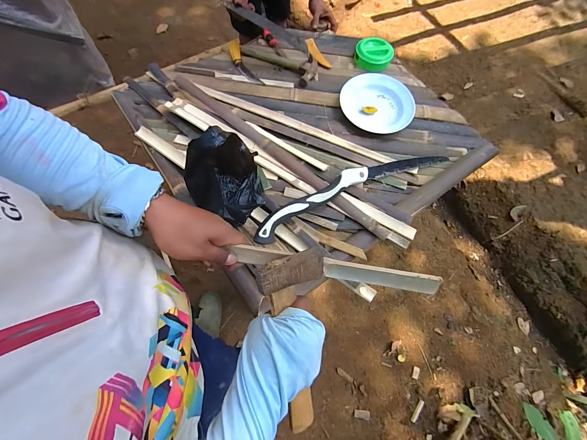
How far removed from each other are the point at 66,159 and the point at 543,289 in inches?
82.56

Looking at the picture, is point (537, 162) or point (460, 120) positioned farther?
point (537, 162)

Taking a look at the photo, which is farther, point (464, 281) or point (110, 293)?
point (464, 281)

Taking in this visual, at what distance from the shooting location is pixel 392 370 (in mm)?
1224

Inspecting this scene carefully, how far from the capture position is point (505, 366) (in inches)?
50.66

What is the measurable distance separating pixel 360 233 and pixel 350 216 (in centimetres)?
5.0

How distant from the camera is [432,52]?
6.539ft

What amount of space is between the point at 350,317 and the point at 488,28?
7.723ft

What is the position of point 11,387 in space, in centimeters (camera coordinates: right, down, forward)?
(-14.7, 8.7, 14.6)

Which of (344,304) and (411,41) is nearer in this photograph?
(344,304)

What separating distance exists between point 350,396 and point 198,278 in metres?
0.83

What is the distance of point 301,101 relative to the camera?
34.47 inches

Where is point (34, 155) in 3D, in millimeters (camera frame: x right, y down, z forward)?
(-262, -65, 284)

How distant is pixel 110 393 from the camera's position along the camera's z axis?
19.9 cm

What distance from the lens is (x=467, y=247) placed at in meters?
1.71

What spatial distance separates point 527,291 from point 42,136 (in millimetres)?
2107

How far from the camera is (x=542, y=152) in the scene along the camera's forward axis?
68.15 inches

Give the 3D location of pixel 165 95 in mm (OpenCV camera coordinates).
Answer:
(-379, -371, 832)

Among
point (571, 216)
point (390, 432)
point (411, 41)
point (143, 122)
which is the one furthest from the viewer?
point (411, 41)

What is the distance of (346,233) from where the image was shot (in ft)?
2.32

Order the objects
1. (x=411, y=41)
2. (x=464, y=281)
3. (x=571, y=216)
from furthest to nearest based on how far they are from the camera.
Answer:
(x=411, y=41) > (x=571, y=216) > (x=464, y=281)

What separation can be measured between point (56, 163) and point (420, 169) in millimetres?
783

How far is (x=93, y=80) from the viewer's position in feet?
5.96
